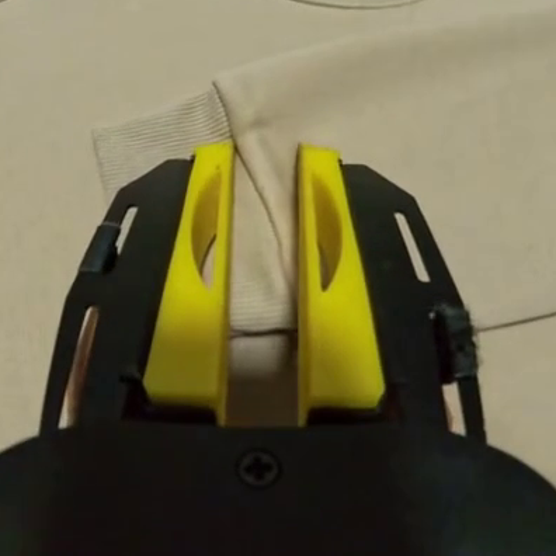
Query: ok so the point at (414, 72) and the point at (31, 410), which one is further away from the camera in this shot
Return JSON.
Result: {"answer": "point at (414, 72)"}
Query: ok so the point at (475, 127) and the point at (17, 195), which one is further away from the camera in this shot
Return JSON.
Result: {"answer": "point at (475, 127)"}
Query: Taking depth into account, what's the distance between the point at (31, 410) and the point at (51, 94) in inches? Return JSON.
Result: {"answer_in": 6.3}
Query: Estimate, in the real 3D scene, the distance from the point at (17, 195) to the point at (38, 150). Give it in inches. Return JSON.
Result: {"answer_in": 1.0}
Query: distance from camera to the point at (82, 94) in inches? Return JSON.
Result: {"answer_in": 7.0}
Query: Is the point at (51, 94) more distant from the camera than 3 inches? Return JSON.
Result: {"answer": true}
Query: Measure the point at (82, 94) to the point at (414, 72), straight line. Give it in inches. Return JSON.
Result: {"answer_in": 7.2}
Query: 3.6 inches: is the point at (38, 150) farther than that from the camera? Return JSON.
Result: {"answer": true}
